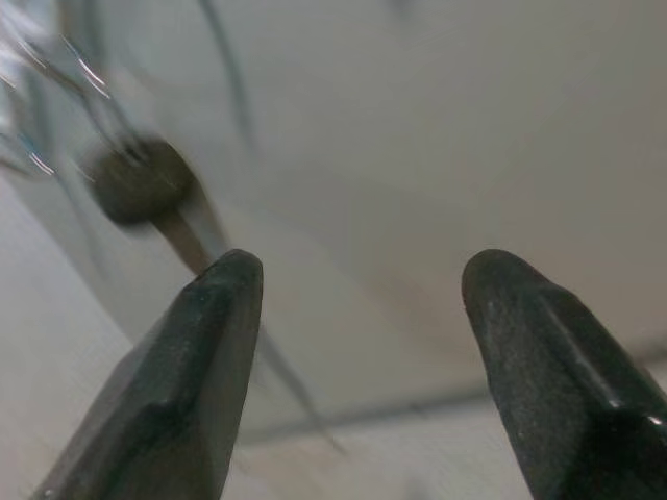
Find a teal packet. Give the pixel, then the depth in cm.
I don't see the teal packet anywhere in the frame.
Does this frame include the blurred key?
Yes.
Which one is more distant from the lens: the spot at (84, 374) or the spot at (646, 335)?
The spot at (84, 374).
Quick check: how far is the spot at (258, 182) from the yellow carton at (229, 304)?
I can't find the yellow carton in this picture.
